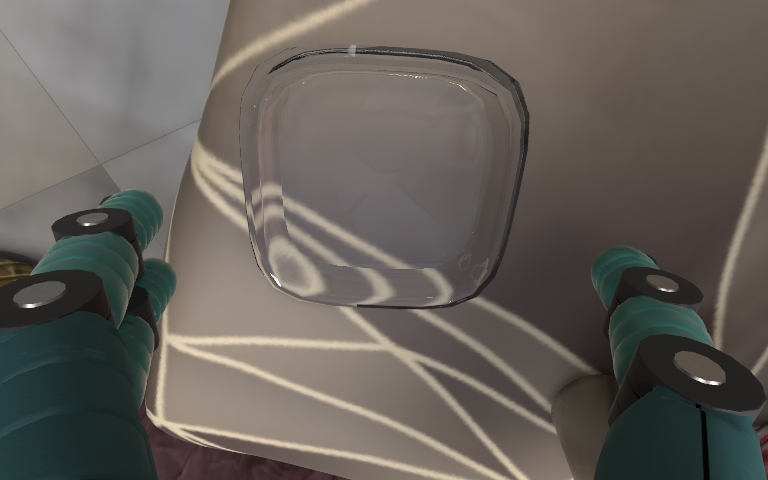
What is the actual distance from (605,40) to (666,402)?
0.518 ft

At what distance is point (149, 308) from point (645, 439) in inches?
4.50

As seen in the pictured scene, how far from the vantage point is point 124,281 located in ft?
0.280

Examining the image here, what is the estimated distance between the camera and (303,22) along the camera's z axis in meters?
0.164

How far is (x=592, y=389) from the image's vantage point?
0.246 meters

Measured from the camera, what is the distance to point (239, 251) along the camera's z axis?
213mm

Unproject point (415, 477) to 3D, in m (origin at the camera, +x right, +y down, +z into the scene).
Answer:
(0.023, 0.172, 0.292)

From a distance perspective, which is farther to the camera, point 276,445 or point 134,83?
point 134,83

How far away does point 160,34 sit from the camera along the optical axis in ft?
1.800

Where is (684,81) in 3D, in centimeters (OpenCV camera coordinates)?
(13.2, -7.0, 17.7)

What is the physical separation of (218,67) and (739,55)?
8.86 inches

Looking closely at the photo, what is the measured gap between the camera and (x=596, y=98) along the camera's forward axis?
0.180 metres

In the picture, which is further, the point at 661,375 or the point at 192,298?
the point at 192,298

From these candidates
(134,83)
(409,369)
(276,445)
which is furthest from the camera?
(134,83)

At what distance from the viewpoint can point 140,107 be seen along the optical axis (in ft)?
1.944

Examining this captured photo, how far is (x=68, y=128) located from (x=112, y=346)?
0.717m

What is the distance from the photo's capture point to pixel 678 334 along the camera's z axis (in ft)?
0.277

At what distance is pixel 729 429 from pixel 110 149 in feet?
2.466

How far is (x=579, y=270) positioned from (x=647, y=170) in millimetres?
60

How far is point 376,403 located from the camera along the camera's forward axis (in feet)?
0.880

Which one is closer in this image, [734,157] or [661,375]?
[661,375]

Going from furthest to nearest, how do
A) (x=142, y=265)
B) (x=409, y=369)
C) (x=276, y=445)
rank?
1. (x=276, y=445)
2. (x=409, y=369)
3. (x=142, y=265)

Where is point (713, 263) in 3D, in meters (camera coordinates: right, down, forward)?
(0.180, 0.013, 0.220)
